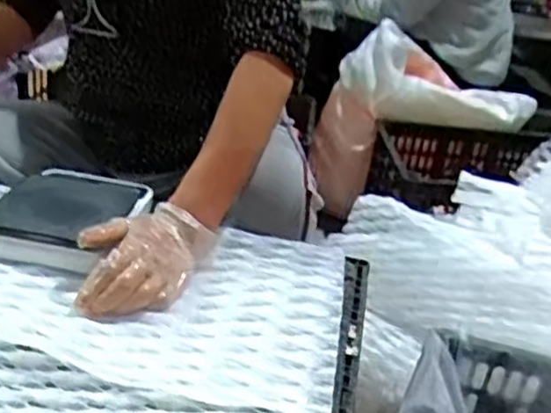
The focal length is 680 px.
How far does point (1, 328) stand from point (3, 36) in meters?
0.707

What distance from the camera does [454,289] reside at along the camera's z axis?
112.0 cm

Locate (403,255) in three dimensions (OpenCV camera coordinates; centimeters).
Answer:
(22.1, 8.4, 119.3)

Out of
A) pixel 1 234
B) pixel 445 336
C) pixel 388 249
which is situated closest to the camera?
pixel 1 234

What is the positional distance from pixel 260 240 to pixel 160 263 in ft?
0.497

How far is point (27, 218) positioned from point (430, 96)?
1.276 meters

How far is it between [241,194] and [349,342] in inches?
10.45

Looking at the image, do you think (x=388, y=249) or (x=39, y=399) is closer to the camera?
(x=39, y=399)

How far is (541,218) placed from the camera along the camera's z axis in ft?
3.842

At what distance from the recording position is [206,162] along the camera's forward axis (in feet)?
2.583

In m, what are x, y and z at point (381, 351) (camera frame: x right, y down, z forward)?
(0.168, 0.230, 1.093)

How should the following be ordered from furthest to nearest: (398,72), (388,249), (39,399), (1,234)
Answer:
(398,72) → (388,249) → (1,234) → (39,399)

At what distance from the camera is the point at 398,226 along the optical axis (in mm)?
1245

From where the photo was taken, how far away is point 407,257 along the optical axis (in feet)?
3.890

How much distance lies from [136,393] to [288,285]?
0.685 ft

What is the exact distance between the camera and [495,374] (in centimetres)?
96.6

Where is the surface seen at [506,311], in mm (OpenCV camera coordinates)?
(351, 160, 1058)

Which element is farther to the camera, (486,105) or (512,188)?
(486,105)

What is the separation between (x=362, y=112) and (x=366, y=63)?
0.130 meters

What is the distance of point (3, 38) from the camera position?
114.3 cm

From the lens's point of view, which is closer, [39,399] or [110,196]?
[39,399]

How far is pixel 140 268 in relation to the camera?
64.8 cm

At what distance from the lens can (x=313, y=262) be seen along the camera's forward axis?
2.460 feet
